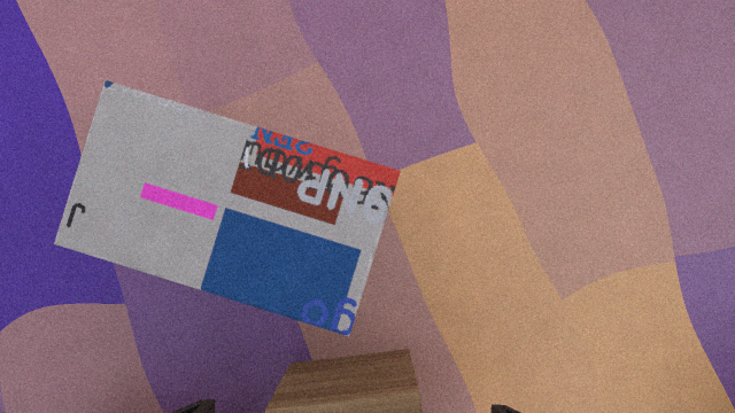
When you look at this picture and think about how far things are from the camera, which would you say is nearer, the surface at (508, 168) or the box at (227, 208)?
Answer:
the box at (227, 208)
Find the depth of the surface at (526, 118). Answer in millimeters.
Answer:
roughly 153 mm
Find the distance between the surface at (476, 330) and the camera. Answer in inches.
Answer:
roughly 6.0 in
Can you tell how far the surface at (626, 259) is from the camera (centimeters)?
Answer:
roughly 15.3 cm
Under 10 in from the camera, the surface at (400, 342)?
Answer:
yes
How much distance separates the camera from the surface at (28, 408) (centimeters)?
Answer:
roughly 15.5 cm
